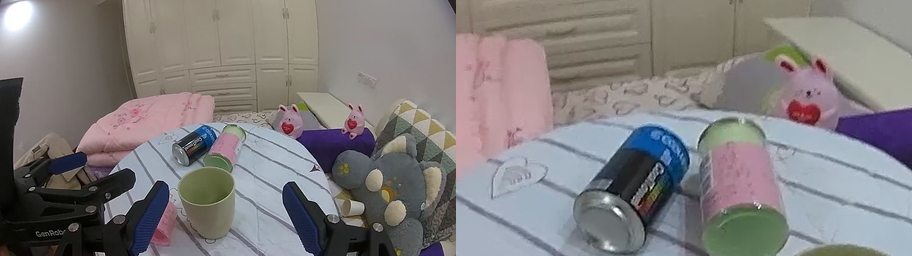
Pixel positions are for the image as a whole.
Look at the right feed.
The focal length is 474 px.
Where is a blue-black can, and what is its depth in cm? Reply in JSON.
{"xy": [635, 190], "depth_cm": 36.1}
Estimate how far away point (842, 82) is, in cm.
129.8
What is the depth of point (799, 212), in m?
0.422
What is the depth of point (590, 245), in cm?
38.3
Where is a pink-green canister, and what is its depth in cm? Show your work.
Location: (743, 198)
Edges: (699, 195), (780, 190)
Span in pixels = √((780 - 699)² + (195 - 190)²) = 81 px
Actual span ≈ 6.3 cm
Distance from the camera = focal length × actual span / span in pixels = 474 × 6.3 / 81 = 36.9 cm
